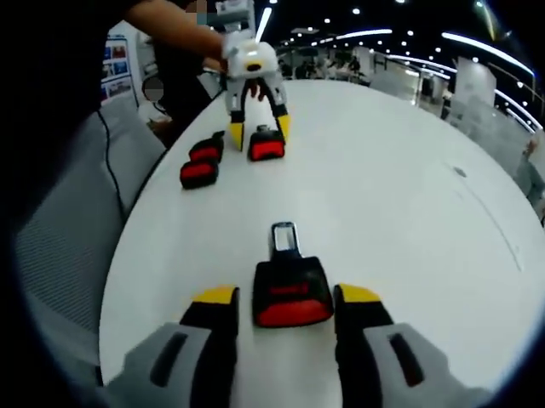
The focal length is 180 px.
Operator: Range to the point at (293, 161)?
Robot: 25.7 cm
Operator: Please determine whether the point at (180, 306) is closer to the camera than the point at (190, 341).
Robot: no
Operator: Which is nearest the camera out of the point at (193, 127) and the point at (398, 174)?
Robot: the point at (398, 174)
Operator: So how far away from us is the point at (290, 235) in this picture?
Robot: 16.3 cm
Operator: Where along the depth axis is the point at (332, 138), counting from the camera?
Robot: 30.9 cm
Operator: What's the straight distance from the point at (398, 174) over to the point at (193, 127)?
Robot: 52.3 cm
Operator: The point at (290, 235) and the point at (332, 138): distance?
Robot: 23.1 cm
